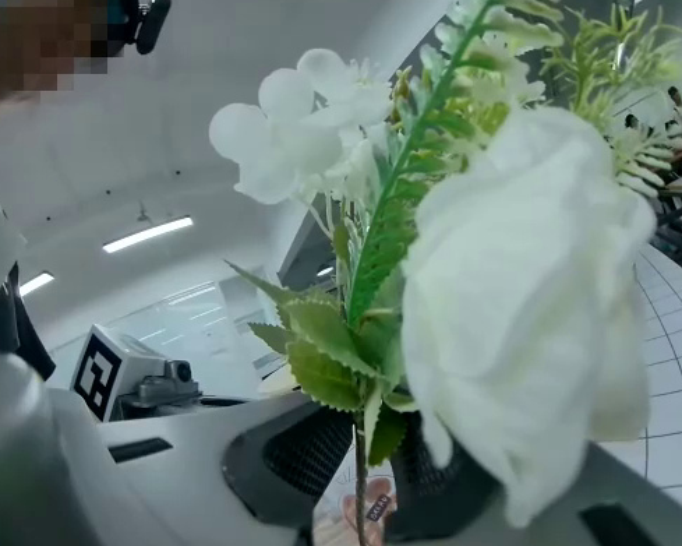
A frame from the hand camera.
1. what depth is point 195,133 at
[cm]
208 cm
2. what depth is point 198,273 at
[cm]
328 cm
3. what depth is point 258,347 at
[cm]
352 cm
